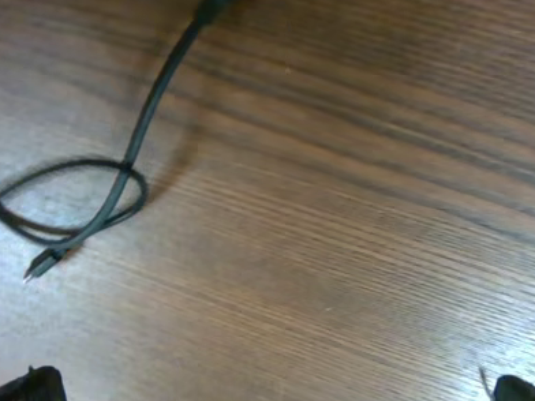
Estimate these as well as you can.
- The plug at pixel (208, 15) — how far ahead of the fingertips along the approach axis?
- Approximately 3.8 inches.
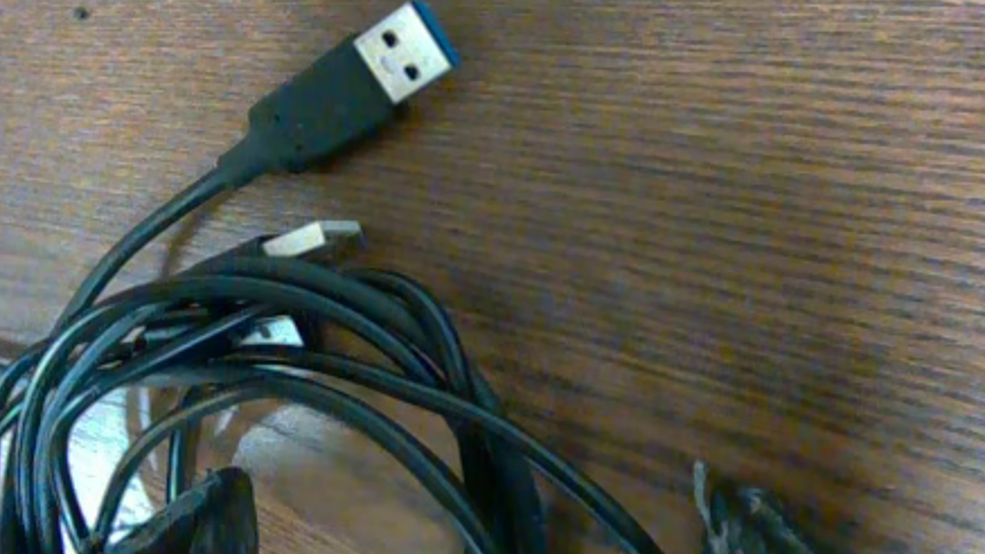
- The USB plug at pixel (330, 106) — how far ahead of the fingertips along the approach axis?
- Approximately 1.9 inches.
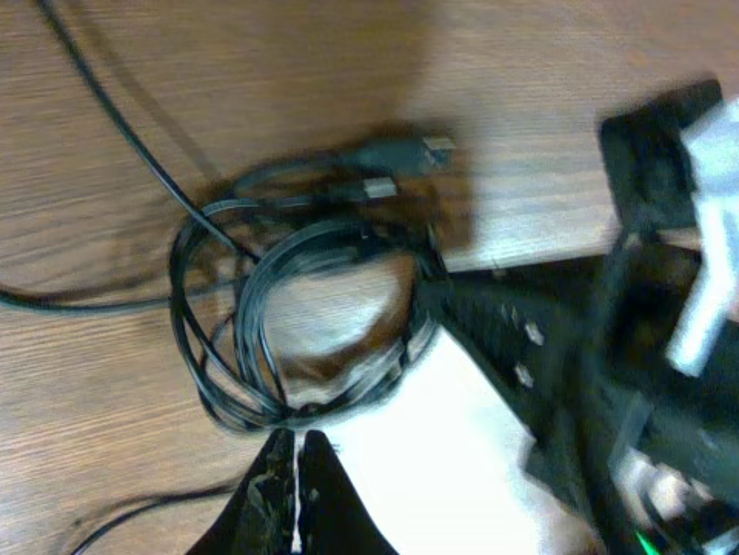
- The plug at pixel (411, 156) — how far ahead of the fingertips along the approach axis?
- Approximately 5.8 inches.
